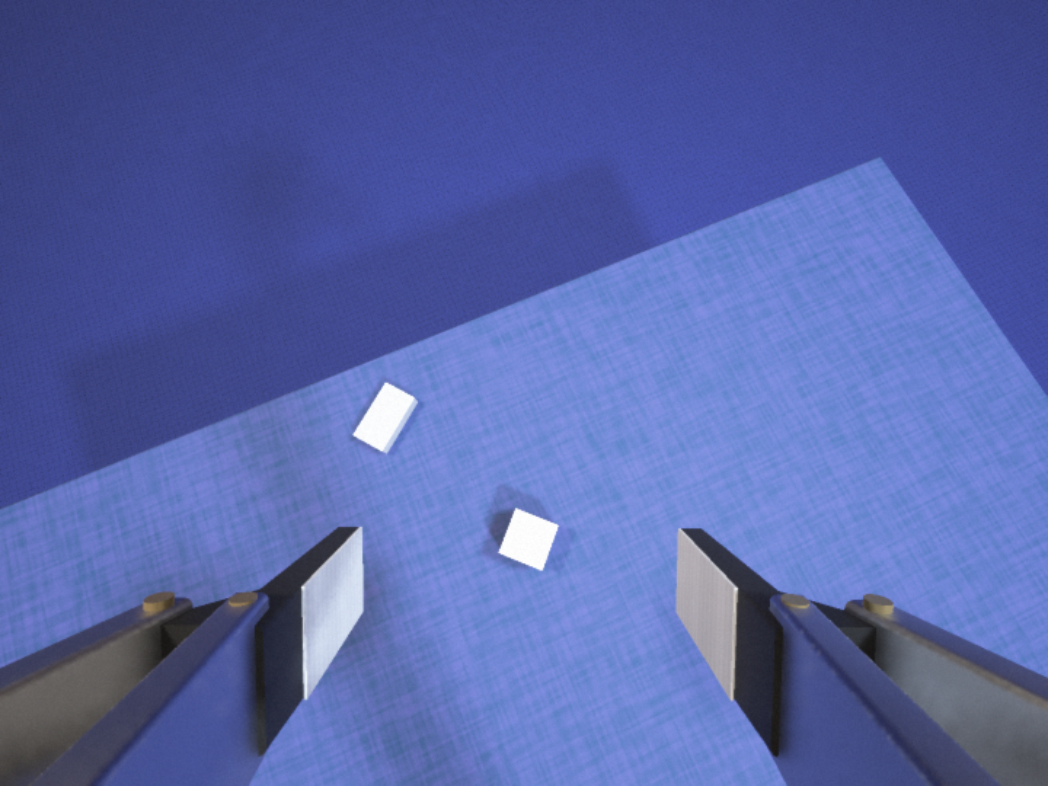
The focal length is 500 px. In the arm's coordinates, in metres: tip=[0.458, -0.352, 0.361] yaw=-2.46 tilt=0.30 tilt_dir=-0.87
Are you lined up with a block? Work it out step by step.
Block: at (529, 539)
Going straight down, the gripper lands at: (522, 532)
Gap right in the image: about 0.006 m
Gap up in the image: about -0.006 m
Image right, in the arm's axes = (cos(yaw), sin(yaw)) = (cos(-2.46), sin(-2.46)) = (-0.777, -0.630)
Image up, in the arm's axes = (-sin(yaw), cos(yaw)) = (0.630, -0.777)
Move = gap right * image right + gap up * image up = 0.006 * (-0.777, -0.630) + (-0.006) * (0.630, -0.777) = (-0.008, 0.001) m
Target = tip + move = (0.458, -0.352) + (-0.008, 0.001) = (0.450, -0.351) m
Distance to move = sqrt((-0.008)^2 + 0.001^2) = 0.008 m
Lined up (within 0.02 m)? 0.008 < 0.02, so yes
